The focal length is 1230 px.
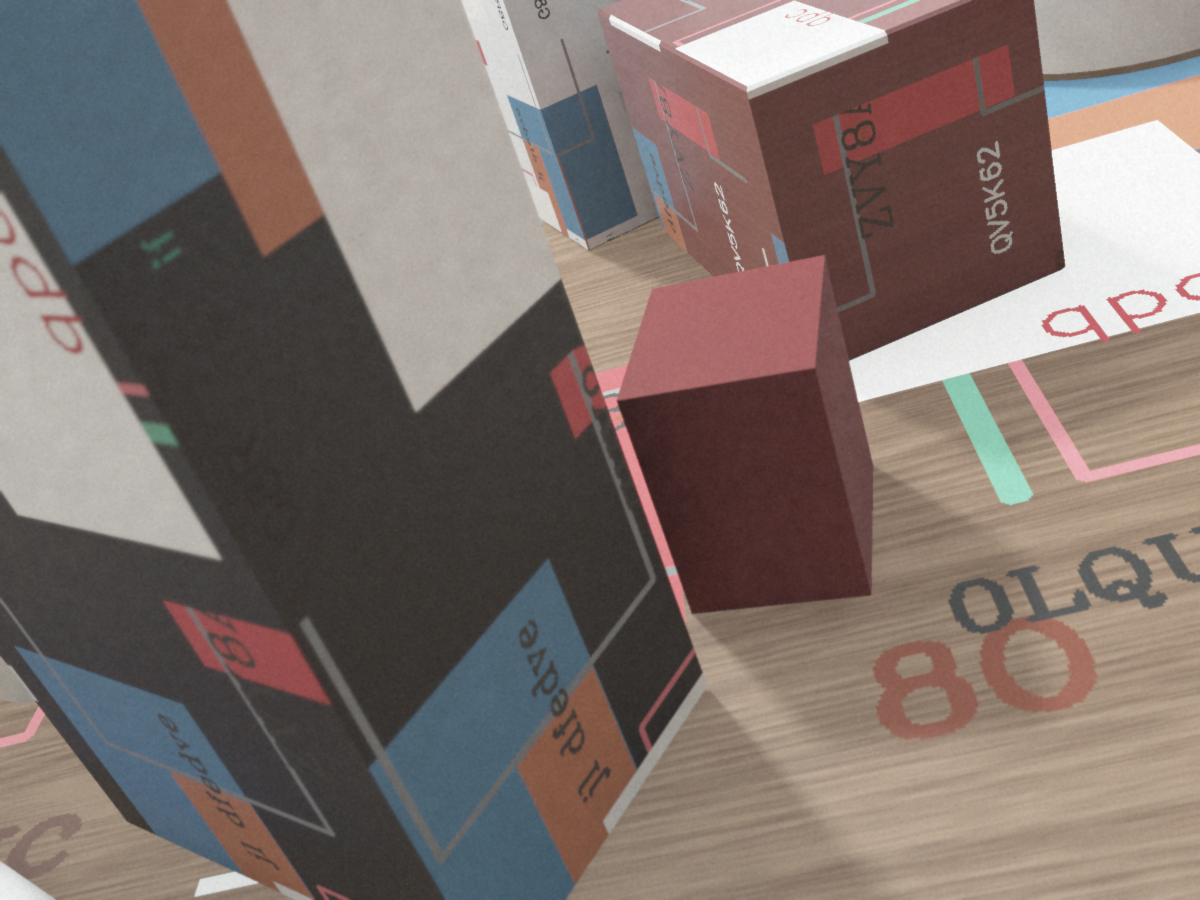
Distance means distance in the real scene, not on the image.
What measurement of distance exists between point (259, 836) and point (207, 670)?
4.6cm

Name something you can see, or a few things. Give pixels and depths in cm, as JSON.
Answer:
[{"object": "box", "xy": [849, 145], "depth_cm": 27.1}]

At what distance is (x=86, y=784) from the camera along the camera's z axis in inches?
9.95

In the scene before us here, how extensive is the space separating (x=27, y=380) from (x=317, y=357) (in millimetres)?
32

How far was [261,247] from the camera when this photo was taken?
135mm

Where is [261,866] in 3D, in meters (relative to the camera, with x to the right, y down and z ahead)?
(-0.057, 0.070, 0.207)

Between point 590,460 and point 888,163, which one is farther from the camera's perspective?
point 888,163

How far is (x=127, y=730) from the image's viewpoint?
20.1cm

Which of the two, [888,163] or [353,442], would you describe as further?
[888,163]

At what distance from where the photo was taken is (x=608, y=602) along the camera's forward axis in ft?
0.63

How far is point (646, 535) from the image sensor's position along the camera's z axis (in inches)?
7.89

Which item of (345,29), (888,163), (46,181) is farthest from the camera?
(888,163)

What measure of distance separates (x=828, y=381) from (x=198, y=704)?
11.5cm

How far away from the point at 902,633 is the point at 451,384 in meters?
0.10

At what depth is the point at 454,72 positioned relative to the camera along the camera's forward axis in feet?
0.51

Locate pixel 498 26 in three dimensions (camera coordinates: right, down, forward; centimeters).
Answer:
(-3.1, -13.0, 37.7)

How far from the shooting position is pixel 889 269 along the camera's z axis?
0.29 metres

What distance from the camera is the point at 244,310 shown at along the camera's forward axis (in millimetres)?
134
